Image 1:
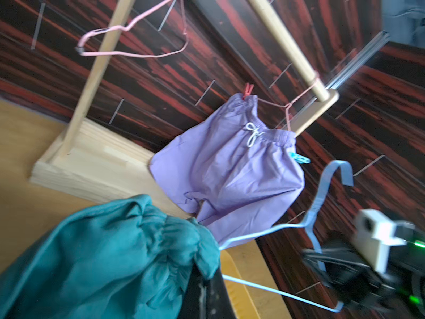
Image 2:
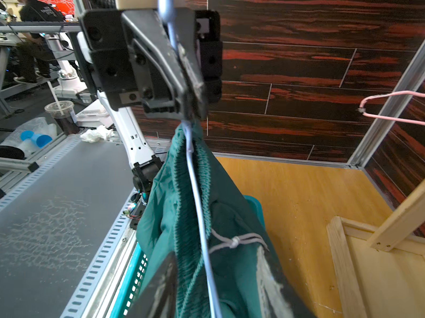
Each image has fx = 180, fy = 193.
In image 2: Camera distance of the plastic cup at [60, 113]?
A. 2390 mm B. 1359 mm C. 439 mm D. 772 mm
D. 772 mm

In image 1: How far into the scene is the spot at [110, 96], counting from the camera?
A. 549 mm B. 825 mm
A. 549 mm

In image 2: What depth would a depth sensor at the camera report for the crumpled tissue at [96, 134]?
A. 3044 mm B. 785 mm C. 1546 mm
B. 785 mm

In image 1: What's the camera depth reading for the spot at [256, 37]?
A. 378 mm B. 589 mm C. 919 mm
B. 589 mm

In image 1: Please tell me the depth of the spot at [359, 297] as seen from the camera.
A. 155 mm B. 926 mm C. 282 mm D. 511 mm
C. 282 mm

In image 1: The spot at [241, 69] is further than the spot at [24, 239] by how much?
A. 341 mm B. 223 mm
A. 341 mm

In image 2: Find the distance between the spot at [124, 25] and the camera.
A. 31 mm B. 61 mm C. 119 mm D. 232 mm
C. 119 mm

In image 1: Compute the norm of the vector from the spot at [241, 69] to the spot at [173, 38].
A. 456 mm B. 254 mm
B. 254 mm

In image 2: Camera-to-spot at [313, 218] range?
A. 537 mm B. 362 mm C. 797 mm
A. 537 mm

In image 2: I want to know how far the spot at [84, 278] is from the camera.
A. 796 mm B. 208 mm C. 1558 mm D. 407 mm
D. 407 mm

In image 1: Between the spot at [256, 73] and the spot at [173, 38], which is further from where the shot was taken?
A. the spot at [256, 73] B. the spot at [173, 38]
A. the spot at [256, 73]

